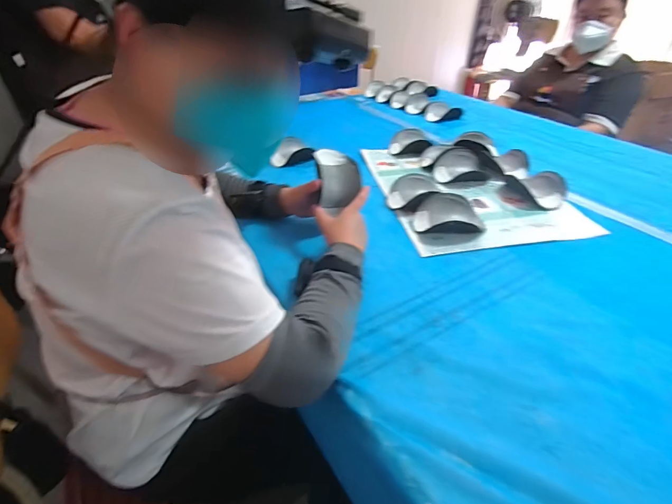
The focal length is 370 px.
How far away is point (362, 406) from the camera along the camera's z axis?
45.1cm

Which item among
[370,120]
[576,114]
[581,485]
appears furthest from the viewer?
[576,114]

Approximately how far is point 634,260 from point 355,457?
0.623 meters

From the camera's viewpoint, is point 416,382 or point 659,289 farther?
point 659,289

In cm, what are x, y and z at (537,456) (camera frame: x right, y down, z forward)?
(21.9, 22.3, 40.2)

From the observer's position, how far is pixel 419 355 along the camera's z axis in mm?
514

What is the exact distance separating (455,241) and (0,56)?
1.736 meters

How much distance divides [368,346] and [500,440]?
19.2 centimetres

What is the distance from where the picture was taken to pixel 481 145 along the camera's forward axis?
3.463ft

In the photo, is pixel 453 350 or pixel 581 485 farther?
pixel 453 350

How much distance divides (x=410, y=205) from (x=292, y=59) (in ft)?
1.563

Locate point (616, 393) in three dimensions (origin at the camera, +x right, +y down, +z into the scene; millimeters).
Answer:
(355, 179, 467)

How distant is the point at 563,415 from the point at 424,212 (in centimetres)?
45.3

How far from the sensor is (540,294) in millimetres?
612

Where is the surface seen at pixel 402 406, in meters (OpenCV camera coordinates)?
(0.082, 0.189, 0.450)

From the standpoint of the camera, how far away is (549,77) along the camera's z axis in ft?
5.227

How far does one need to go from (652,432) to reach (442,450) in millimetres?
249

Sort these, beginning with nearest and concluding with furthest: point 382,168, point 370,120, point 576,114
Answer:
point 382,168
point 370,120
point 576,114

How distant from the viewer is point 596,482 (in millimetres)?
380

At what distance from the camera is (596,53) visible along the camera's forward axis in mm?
1418

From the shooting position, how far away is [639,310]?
59.0 cm

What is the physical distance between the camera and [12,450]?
68.5 cm

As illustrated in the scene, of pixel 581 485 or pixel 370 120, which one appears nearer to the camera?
pixel 581 485
